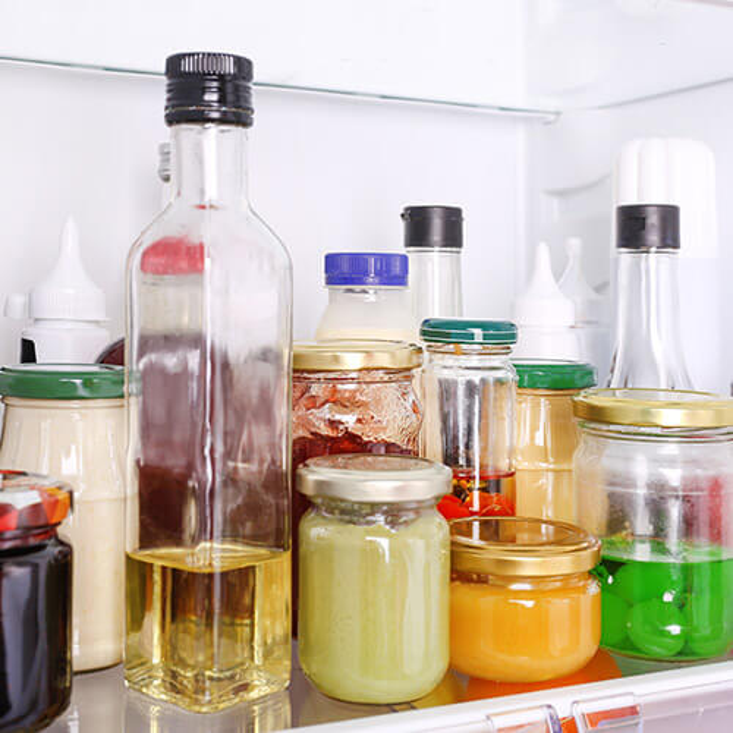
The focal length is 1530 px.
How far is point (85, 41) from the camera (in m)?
0.814
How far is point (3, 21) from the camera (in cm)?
79.4
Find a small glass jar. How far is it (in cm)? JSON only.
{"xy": [374, 578], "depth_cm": 59.0}
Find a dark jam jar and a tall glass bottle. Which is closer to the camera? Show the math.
Dark jam jar: at (354, 405), depth: about 66.3 cm
Tall glass bottle: at (208, 414), depth: about 59.6 cm
Depths: 59.6 < 66.3
Answer: tall glass bottle
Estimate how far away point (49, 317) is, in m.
0.749
